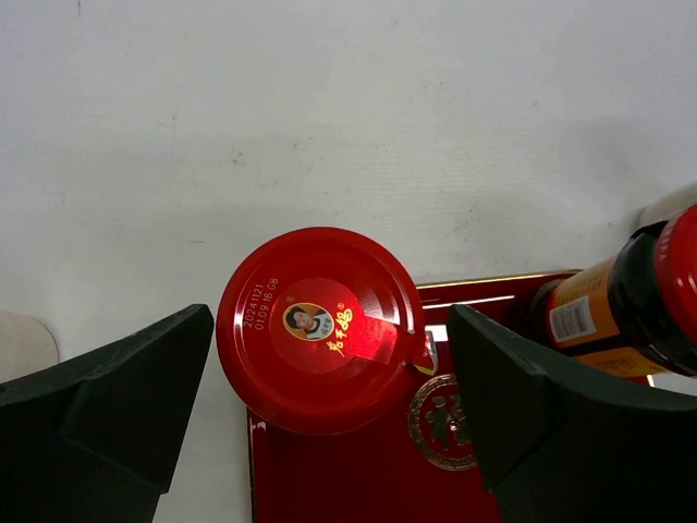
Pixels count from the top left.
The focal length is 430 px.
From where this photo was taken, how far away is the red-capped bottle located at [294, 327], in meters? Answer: Approximately 0.132 m.
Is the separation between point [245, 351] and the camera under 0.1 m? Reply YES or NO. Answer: NO
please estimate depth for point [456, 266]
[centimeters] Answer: Looks like 29.0 cm.
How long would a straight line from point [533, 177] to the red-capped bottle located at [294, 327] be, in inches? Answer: I get 10.1 in.
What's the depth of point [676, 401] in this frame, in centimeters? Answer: 6.2 cm or so.
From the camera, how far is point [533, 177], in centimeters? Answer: 31.6 cm, roughly.
